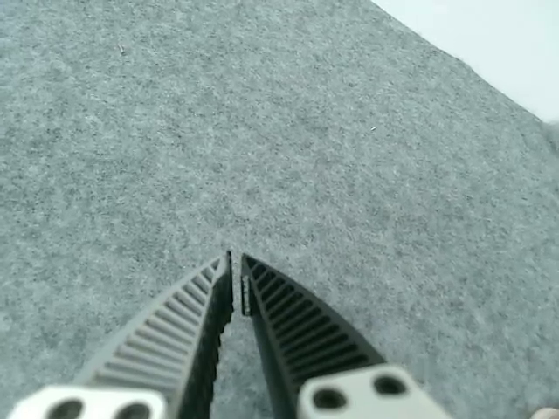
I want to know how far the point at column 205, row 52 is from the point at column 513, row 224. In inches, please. Approximately 8.6 in
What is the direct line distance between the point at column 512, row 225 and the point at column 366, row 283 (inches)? Approximately 4.5 in
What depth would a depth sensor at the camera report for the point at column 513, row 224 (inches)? Approximately 10.0 in
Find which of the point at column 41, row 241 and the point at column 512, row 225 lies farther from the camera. The point at column 512, row 225
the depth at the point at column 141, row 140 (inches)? Approximately 8.0 in
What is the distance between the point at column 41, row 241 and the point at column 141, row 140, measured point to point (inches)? Approximately 2.6 in
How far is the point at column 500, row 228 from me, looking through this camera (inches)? Approximately 9.9 in
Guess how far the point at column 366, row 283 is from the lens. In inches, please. Approximately 8.4 in
